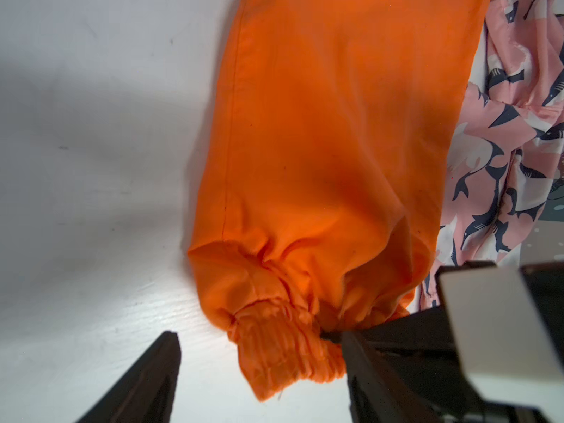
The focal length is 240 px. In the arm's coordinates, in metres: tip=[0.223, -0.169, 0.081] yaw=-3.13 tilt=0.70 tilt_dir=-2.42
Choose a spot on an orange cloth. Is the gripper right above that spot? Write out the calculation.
Orange cloth: at (343, 80)
Going straight down, the gripper lands at: (223, 303)
Gap right in the picture ≈ 0.103 m
Gap up in the picture ≈ 0.140 m
Picture right, in the arm's axes = (cos(yaw), sin(yaw)) = (cos(-3.13), sin(-3.13)) = (-1.000, -0.012)
Picture up, in the arm's axes = (-sin(yaw), cos(yaw)) = (0.012, -1.000)
Move = gap right · picture right + gap up · picture up = 0.103 · (-1.000, -0.012) + 0.140 · (0.012, -1.000) = (-0.101, -0.141) m
Goal = tip + move = (0.223, -0.169) + (-0.101, -0.141) = (0.122, -0.310) m
Length of the move = √((-0.101)² + (-0.141)²) = 0.173 m
Lined up (within 0.02 m)? 0.173 ≥ 0.02, so no
